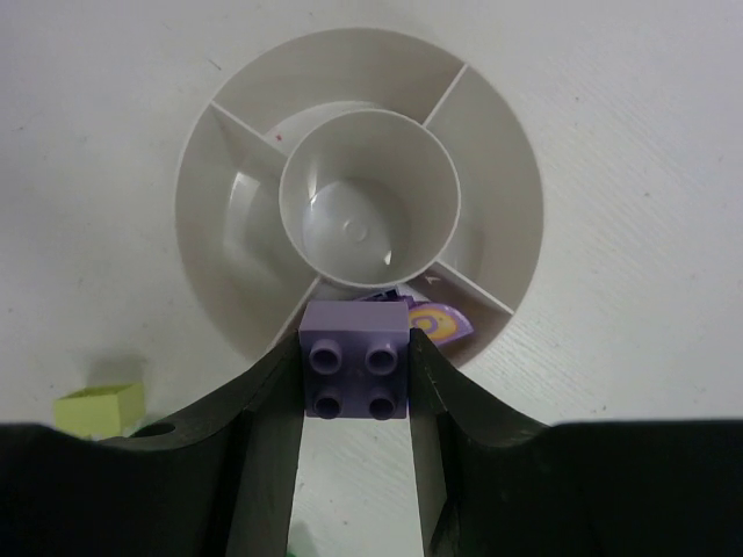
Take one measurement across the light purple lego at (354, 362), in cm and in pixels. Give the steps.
Actual span ~ 3.5 cm
Edges: (354, 302), (354, 417)
Apparent span = 417 - 302 = 115 px
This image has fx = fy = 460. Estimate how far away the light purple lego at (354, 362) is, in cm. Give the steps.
Distance from the camera = focal length * actual span / apparent span = 460 * 3.5 / 115 = 14.0 cm
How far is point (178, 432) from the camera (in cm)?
7.1
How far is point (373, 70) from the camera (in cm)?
21.4
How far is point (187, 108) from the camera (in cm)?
26.7
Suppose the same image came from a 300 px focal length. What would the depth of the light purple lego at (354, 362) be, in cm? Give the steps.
Distance from the camera = focal length * actual span / apparent span = 300 * 3.5 / 115 = 9.1 cm
